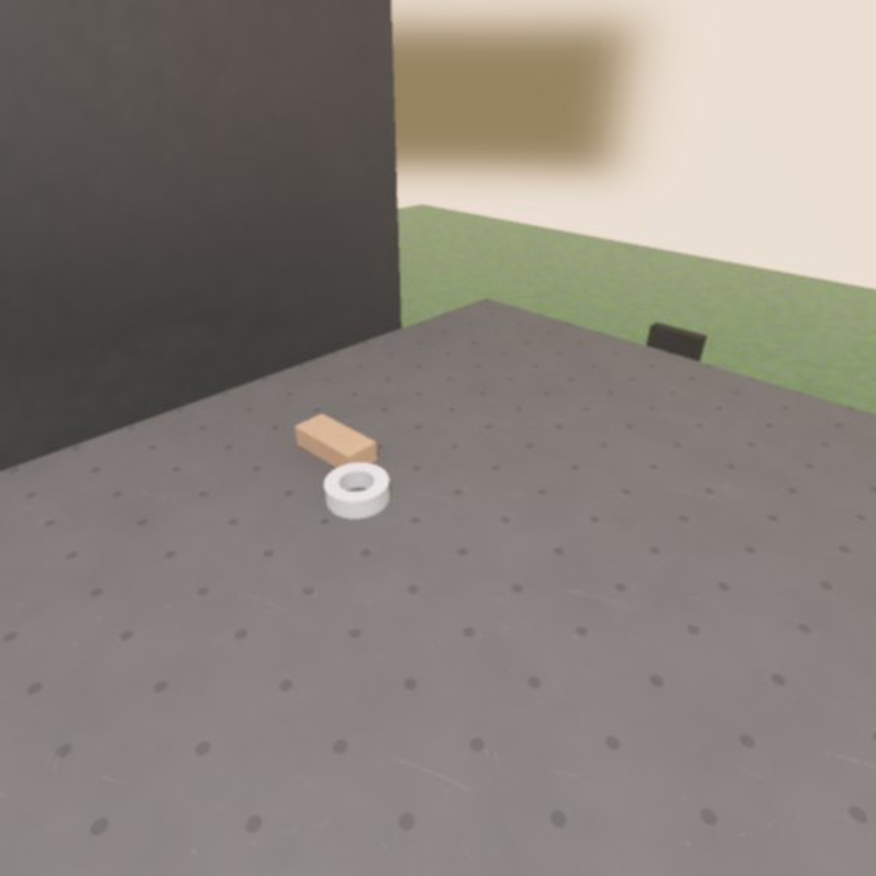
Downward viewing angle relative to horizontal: 32°
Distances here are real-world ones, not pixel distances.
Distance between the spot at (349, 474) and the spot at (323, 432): 70 mm
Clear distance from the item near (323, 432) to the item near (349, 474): 7 mm
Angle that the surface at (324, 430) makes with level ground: 1°
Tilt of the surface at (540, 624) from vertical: 90°
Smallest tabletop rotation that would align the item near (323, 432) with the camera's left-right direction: 41°
